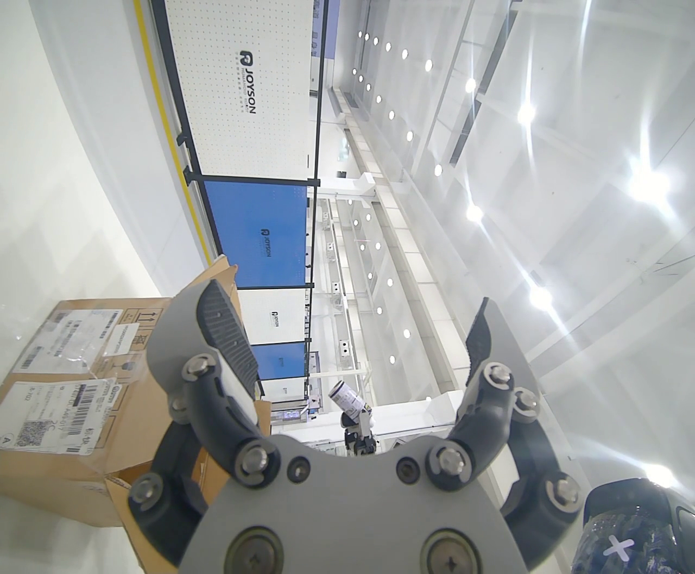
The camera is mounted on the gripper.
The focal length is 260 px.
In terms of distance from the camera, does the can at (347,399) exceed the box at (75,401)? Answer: yes
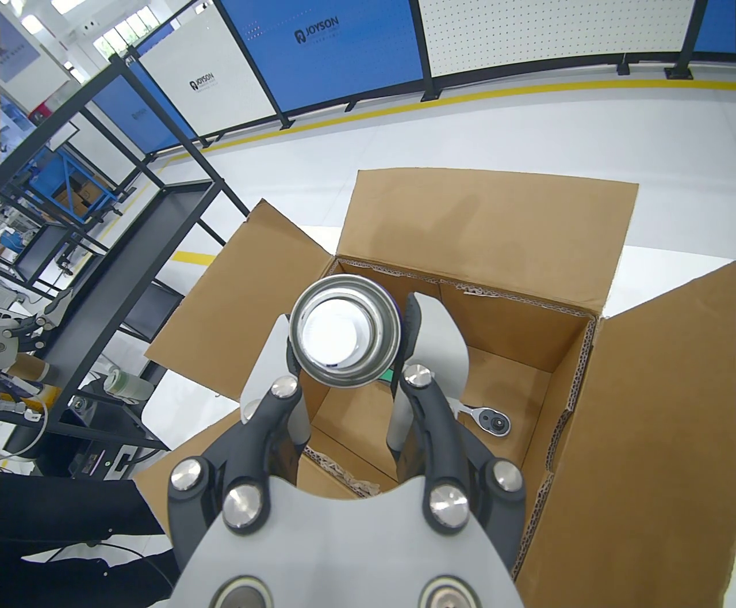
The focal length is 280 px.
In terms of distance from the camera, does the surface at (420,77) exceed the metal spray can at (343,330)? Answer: yes
